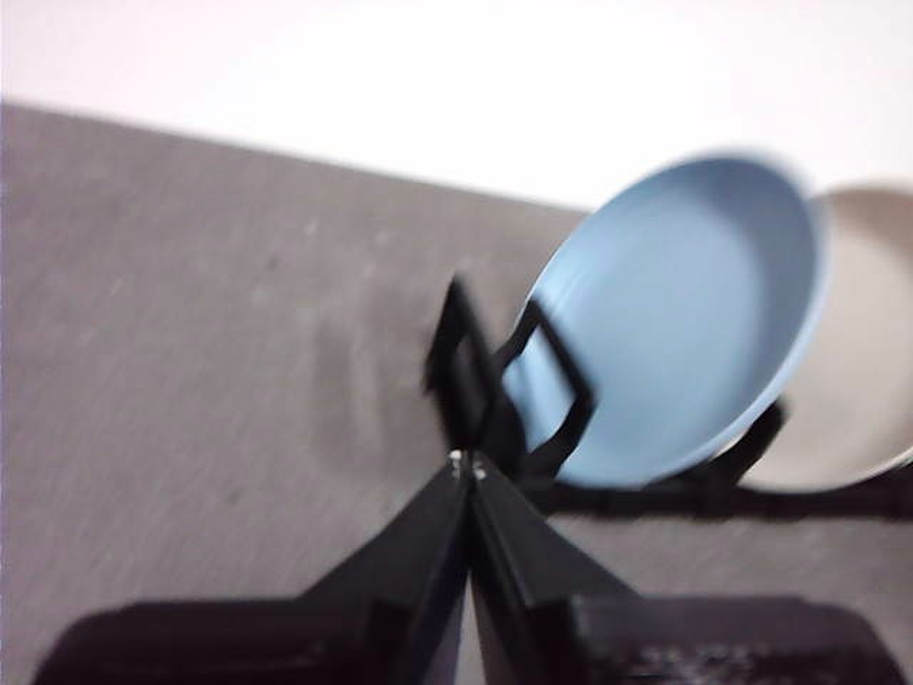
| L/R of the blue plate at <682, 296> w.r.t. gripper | right |
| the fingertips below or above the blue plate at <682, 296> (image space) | below |
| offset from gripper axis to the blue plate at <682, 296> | 12.6 cm right, 3.5 cm down |
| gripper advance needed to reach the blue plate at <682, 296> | 24.9 cm |
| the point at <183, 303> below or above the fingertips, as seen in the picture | above |
